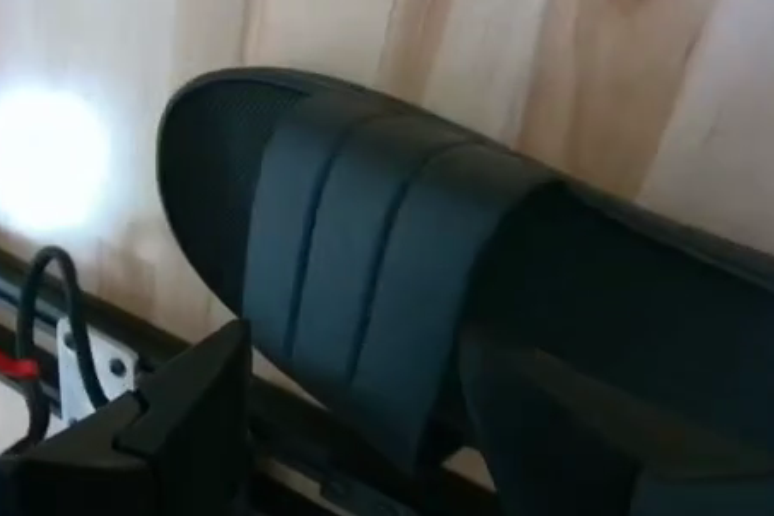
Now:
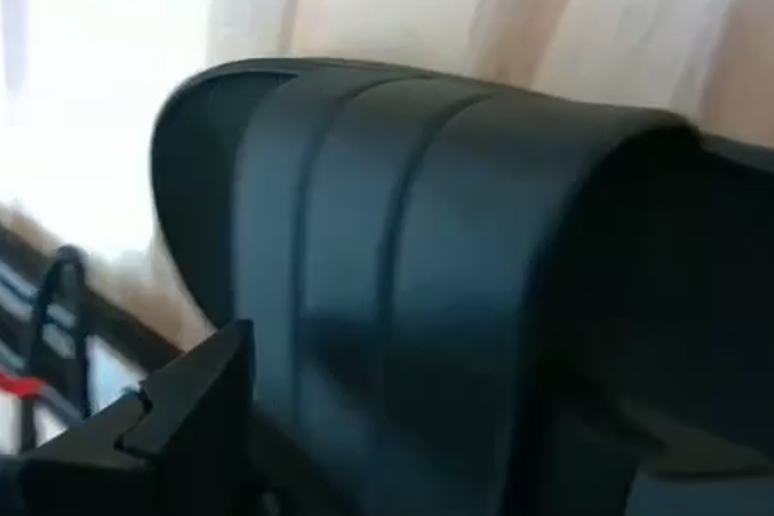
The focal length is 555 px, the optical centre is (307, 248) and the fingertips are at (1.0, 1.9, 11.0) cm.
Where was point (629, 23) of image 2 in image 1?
[480, 64]
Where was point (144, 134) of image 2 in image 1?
[112, 139]
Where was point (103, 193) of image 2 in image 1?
[75, 197]
